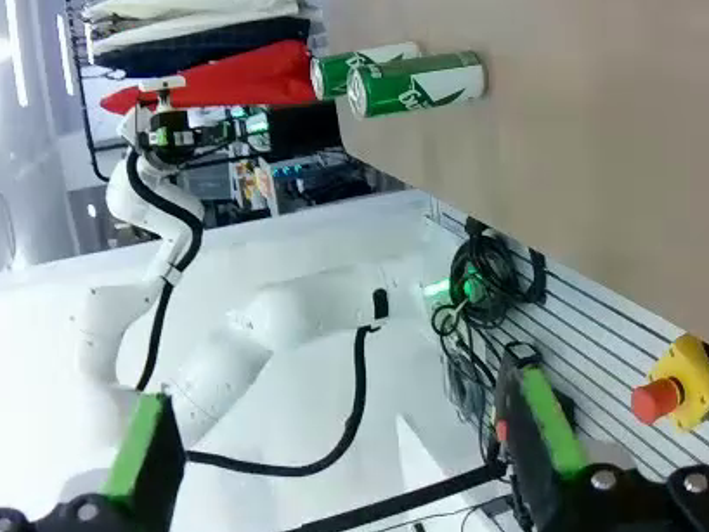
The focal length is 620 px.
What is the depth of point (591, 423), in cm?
76.9
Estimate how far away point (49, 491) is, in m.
1.893
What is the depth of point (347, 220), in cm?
227.8
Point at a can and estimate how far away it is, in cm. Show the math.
Position in the image: (439, 78)
Endpoints: (349, 94), (485, 72)
Span in pixels = √((485 - 349)² + (94 - 72)²) = 138 px
Physical span ≈ 13.8 cm
Depth = focal length · physical span / span in pixels = 620 · 13.8 / 138 = 62.0 cm
